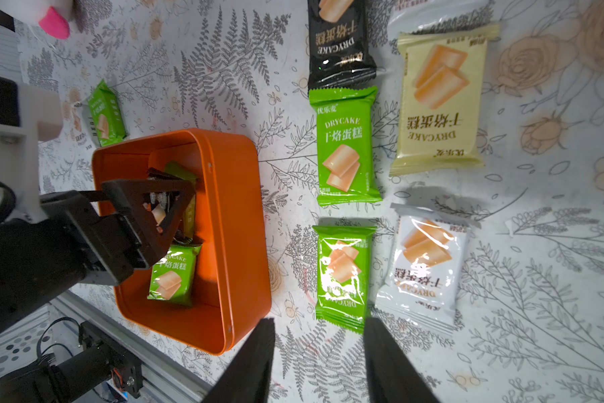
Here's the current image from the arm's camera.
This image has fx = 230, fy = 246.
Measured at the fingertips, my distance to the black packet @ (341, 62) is 0.156 metres.
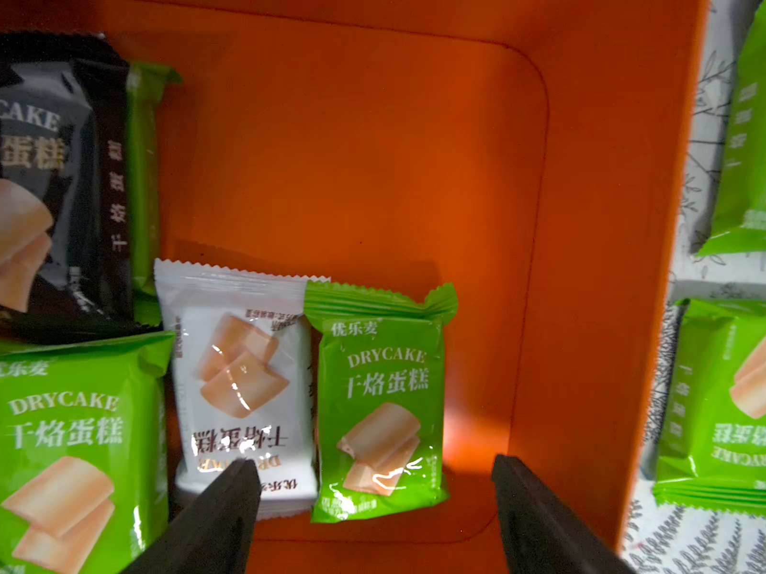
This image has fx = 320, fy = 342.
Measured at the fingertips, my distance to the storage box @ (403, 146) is 0.103 metres.
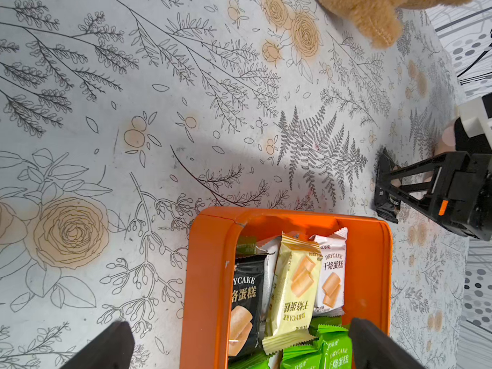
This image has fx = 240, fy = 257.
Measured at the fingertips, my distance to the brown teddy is 0.273 metres.
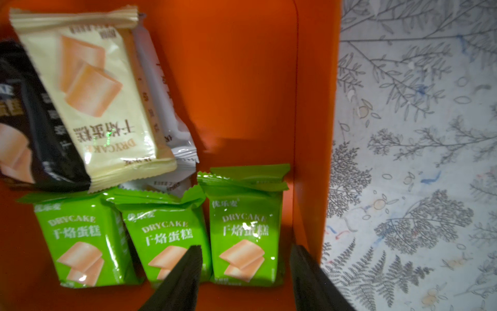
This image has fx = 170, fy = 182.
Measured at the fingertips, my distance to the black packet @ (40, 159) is 0.123 metres.
